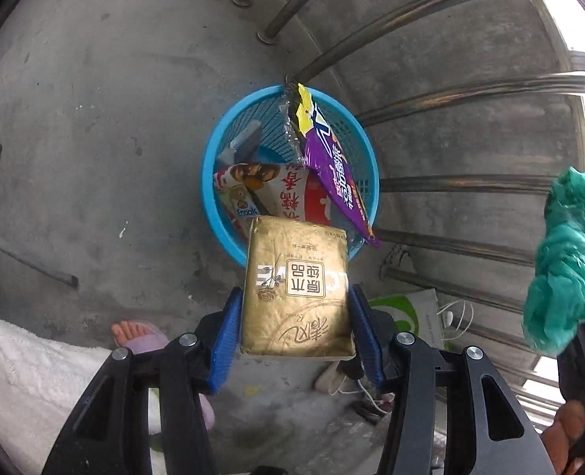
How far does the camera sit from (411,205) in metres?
0.624

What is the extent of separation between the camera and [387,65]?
40.8 centimetres

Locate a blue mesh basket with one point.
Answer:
(214, 148)

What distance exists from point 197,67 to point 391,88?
0.427 m

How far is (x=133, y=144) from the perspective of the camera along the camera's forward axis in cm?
35.3

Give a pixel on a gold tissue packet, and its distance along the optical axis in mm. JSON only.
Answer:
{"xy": [296, 286], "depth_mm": 112}

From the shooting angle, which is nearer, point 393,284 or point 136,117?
point 136,117

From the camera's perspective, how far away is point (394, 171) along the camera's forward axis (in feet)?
1.993

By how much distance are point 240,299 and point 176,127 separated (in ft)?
1.361

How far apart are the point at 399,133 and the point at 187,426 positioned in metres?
0.633

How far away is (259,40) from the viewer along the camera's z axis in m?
0.427

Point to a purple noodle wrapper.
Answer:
[332, 168]

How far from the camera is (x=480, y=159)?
0.376 metres

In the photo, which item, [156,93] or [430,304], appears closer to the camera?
[156,93]

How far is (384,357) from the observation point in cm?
7.0

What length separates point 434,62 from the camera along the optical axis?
321 mm

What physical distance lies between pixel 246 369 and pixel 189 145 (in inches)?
19.72

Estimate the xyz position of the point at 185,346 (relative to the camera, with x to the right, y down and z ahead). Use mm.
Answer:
(-37, 38, 72)

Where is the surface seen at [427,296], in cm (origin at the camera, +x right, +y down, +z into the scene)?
(34.5, 15.2, 53.7)

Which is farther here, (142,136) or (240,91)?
(240,91)
